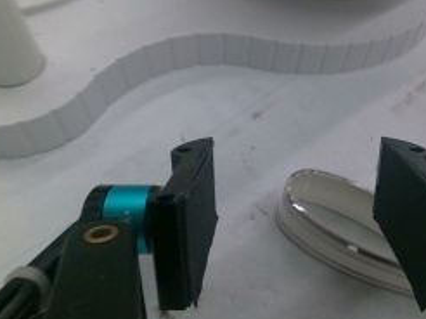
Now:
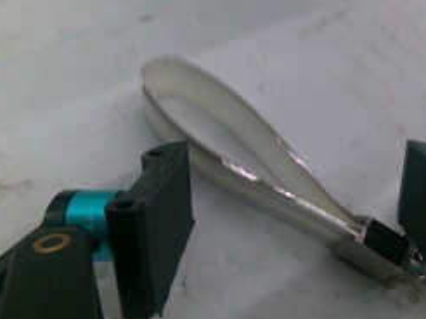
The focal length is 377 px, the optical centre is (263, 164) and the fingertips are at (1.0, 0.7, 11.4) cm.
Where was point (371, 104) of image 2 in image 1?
out of view
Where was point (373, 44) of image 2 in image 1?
out of view
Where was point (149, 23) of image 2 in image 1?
[260, 119]
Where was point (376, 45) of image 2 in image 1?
out of view
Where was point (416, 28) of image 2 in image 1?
out of view
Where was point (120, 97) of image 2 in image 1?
[257, 196]
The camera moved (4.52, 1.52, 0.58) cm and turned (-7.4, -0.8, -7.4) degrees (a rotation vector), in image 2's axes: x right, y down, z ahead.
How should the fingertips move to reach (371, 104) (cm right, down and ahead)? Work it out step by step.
Match in image 1: out of view, so can't triangulate
Depth ≈ 13.5 cm
Right of the camera = (x - centre x) · depth / focal length = (371 - 263) · 13.5 / 377 = 3.9 cm
Down from the camera = (y - centre y) · depth / focal length = (104 - 164) · 13.5 / 377 = -2.1 cm
Offset = (right, down, depth) - fingertips = (3.9, -2.1, 13.5) - (1.0, 0.7, 11.4) = (2.9, -2.8, 2.1) cm
Between the fingers? no
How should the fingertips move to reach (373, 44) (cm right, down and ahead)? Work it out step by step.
Match in image 1: out of view, so can't triangulate
Depth ≈ 14.7 cm
Right of the camera = (x - centre x) · depth / focal length = (373 - 263) · 14.7 / 377 = 4.3 cm
Down from the camera = (y - centre y) · depth / focal length = (44 - 164) · 14.7 / 377 = -4.7 cm
Offset = (right, down, depth) - fingertips = (4.3, -4.7, 14.7) - (1.0, 0.7, 11.4) = (3.3, -5.4, 3.3) cm
Between the fingers? no
